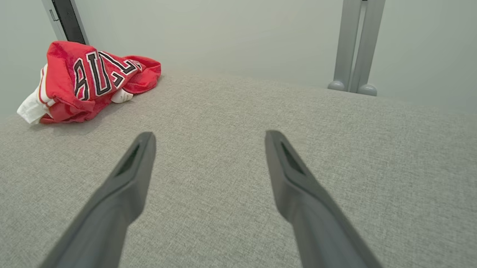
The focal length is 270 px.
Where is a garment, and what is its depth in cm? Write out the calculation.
Location: (89, 80)
Endpoints: (82, 121), (97, 50)
Apparent size = √((97 − 82)² + (121 − 50)²) = 73 px
True size ≈ 10.0 cm
Depth = focal length × true size ÷ apparent size = 270 × 10.0 ÷ 73 = 37.0 cm
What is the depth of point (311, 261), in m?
0.067
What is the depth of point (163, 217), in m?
0.231
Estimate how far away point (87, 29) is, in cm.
110.8
